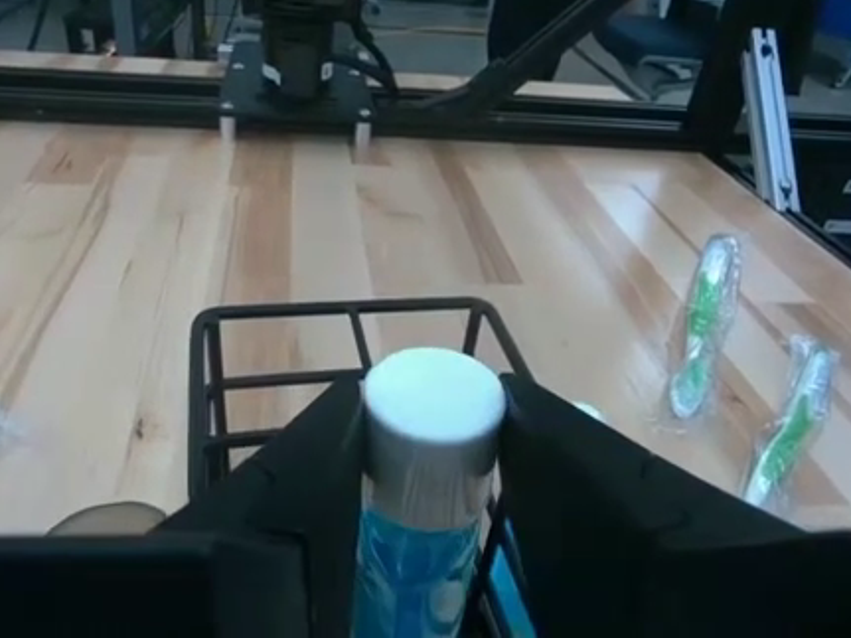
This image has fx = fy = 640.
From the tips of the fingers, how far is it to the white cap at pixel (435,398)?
Close to 13 mm.
